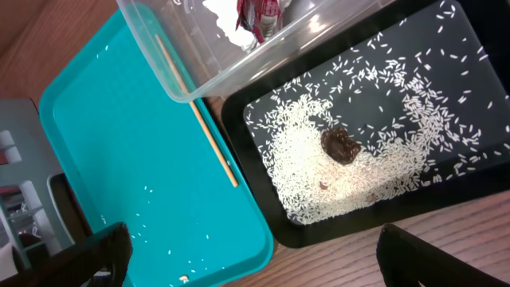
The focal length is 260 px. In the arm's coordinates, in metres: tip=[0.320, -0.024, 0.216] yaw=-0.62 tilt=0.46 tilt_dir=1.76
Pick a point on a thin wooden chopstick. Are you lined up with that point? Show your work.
Thin wooden chopstick: pixel (197, 115)
Spot straight below the gripper: (318, 152)
Gap right in the image ≈ -0.159 m
Gap up in the image ≈ 0.041 m
Image right, in the arm's axes = (cos(yaw), sin(yaw)) = (cos(-0.62), sin(-0.62)) = (0.814, -0.581)
Image up, in the arm's axes = (-sin(yaw), cos(yaw)) = (0.581, 0.814)
Move = gap right × image right + gap up × image up = -0.159 × (0.814, -0.581) + 0.041 × (0.581, 0.814) = (-0.106, 0.126) m
Target = tip + move = (0.320, -0.024) + (-0.106, 0.126) = (0.214, 0.102) m
Distance to move = √((-0.106)² + 0.126²) = 0.165 m
Lined up (within 0.02 m)? 0.165 ≥ 0.02, so no
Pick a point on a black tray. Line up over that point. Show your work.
Black tray: pixel (488, 13)
Spot straight below the gripper: (318, 152)
Gap right in the image ≈ 0.144 m
Gap up in the image ≈ 0.134 m
Image right, in the arm's axes = (cos(yaw), sin(yaw)) = (cos(-0.62), sin(-0.62)) = (0.814, -0.581)
Image up, in the arm's axes = (-sin(yaw), cos(yaw)) = (0.581, 0.814)
Move = gap right × image right + gap up × image up = 0.144 × (0.814, -0.581) + 0.134 × (0.581, 0.814) = (0.195, 0.025) m
Target = tip + move = (0.320, -0.024) + (0.195, 0.025) = (0.515, 0.001) m
Distance to move = √(0.195² + 0.025²) = 0.197 m
Lined up before moving (within 0.02 m)? 0.197 ≥ 0.02, so no
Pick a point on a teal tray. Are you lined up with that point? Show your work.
Teal tray: pixel (146, 174)
Spot straight below the gripper: (318, 152)
Gap right in the image ≈ -0.258 m
Gap up in the image ≈ -0.050 m
Image right, in the arm's axes = (cos(yaw), sin(yaw)) = (cos(-0.62), sin(-0.62)) = (0.814, -0.581)
Image up, in the arm's axes = (-sin(yaw), cos(yaw)) = (0.581, 0.814)
Move = gap right × image right + gap up × image up = -0.258 × (0.814, -0.581) + (-0.050) × (0.581, 0.814) = (-0.239, 0.109) m
Target = tip + move = (0.320, -0.024) + (-0.239, 0.109) = (0.081, 0.085) m
Distance to move = √((-0.239)² + 0.109²) = 0.263 m
Lined up (within 0.02 m)? 0.263 ≥ 0.02, so no
